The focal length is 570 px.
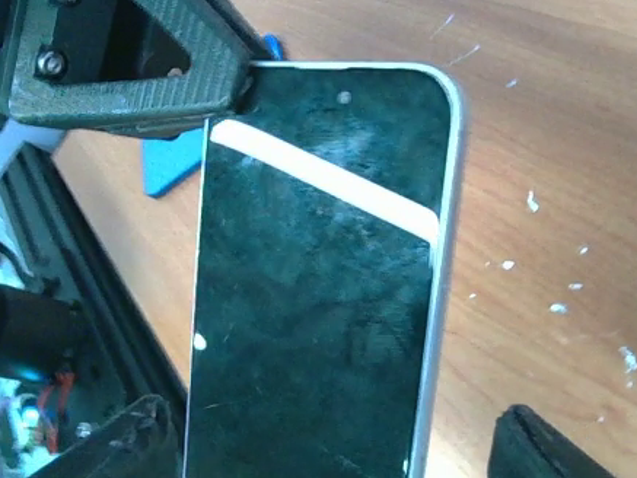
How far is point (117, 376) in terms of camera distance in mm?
382

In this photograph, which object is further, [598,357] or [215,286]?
[598,357]

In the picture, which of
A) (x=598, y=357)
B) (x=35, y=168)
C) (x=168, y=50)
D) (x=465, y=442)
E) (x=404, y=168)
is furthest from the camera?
(x=35, y=168)

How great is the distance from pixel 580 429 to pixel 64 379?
1.122 feet

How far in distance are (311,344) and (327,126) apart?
51 millimetres

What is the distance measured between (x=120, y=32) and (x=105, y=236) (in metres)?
0.315

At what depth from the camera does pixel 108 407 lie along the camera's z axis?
14.84 inches

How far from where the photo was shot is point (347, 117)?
12.7cm

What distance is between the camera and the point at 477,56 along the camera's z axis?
1.013ft

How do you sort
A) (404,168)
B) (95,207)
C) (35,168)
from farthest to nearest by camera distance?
(35,168) > (95,207) > (404,168)

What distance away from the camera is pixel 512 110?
28.4cm

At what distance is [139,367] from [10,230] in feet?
0.952

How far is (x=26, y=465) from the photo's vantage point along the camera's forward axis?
1.377 ft

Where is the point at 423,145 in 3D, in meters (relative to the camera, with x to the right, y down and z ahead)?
(0.022, -0.019, 0.117)

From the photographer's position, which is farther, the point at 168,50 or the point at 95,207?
the point at 95,207

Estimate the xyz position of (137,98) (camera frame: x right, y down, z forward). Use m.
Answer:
(-0.049, -0.038, 0.154)

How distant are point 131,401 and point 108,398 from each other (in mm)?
21

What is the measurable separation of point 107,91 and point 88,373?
0.298m

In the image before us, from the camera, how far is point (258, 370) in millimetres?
145

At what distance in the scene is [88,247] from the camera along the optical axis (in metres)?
0.491

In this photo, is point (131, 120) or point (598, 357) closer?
point (131, 120)

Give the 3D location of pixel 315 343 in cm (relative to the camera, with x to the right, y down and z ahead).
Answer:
(-0.1, 2.4, 13.5)

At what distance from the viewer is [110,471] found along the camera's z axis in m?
0.069
